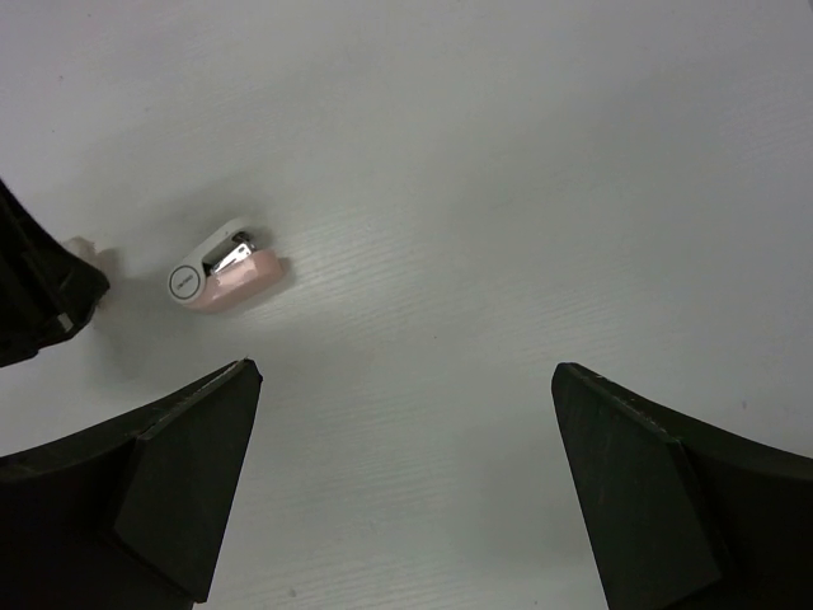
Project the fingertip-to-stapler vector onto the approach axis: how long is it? 5.1 inches
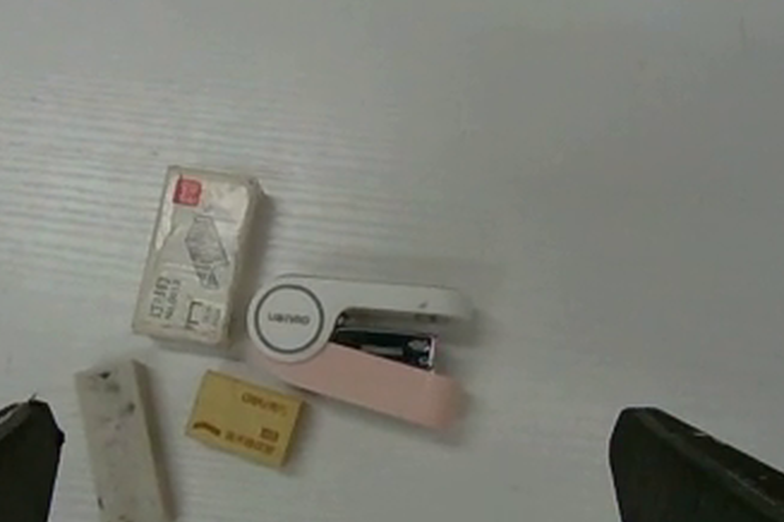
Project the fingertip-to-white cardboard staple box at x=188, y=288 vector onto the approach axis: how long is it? 4.4 inches
